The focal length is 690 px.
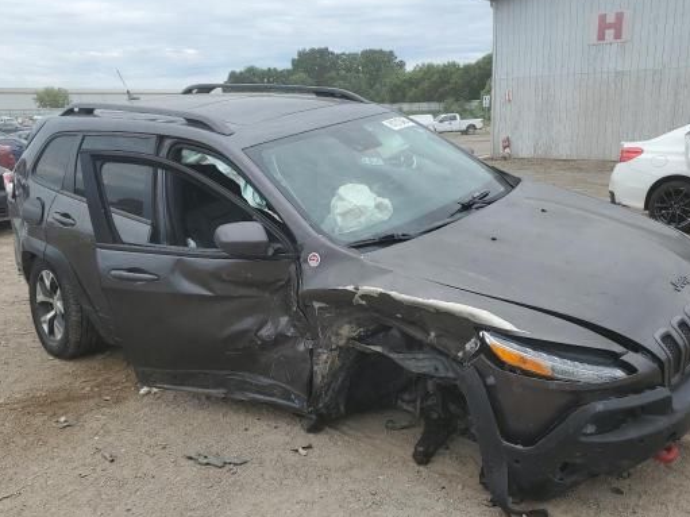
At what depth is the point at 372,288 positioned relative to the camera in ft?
9.48

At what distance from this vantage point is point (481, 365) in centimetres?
260

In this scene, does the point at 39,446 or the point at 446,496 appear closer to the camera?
the point at 446,496

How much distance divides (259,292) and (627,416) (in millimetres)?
1755

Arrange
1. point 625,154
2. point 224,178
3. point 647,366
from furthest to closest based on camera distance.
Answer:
point 625,154, point 224,178, point 647,366

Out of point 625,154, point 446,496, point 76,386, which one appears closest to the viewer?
point 446,496

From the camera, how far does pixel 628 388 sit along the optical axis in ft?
8.05

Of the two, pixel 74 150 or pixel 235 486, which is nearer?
pixel 235 486

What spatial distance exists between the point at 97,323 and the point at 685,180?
675cm

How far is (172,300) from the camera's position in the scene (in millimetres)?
3658

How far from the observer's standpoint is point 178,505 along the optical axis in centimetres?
311

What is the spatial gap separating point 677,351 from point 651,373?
0.75 ft

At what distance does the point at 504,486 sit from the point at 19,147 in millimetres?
19815

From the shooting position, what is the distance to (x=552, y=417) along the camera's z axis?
250 cm

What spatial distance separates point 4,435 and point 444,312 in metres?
2.76

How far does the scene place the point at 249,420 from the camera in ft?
12.6

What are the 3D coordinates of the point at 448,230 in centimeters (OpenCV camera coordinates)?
(50, -13, 331)

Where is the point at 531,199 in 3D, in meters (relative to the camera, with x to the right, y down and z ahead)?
(1.05, -0.33, 3.90)

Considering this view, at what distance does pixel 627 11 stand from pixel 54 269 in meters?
16.8

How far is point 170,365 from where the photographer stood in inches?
151

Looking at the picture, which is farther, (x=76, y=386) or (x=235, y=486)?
(x=76, y=386)

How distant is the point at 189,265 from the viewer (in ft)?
11.7

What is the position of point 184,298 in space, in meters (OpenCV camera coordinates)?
(-0.83, 0.21, 3.61)
